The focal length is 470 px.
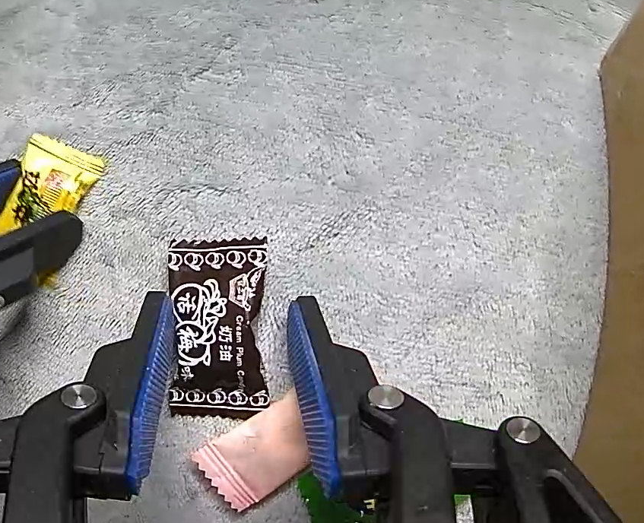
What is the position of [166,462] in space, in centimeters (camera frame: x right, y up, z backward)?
(-4.3, -6.1, -12.5)

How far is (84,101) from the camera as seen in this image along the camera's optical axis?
146 millimetres

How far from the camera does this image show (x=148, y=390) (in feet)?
0.28

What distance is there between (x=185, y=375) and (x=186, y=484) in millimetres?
35

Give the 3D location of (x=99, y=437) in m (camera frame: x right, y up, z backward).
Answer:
(-0.036, -0.032, -0.070)

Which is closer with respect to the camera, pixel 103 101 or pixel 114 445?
pixel 114 445

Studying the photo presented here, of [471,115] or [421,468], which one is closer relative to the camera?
[421,468]

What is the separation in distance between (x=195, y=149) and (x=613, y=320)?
0.464ft

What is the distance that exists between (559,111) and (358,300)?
0.10 m

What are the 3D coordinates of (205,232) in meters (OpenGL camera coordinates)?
(-0.035, 0.008, -0.137)

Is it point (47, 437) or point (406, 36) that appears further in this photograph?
point (406, 36)

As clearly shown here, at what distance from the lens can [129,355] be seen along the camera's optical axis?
90 millimetres

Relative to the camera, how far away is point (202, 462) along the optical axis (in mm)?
122

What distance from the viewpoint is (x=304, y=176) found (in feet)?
0.46

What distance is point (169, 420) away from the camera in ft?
0.42

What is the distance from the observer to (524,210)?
0.14 metres

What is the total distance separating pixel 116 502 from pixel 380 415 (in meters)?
0.09

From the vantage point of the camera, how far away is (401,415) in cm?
8.2

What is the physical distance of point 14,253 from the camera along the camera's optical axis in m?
0.11

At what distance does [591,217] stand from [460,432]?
0.302 ft
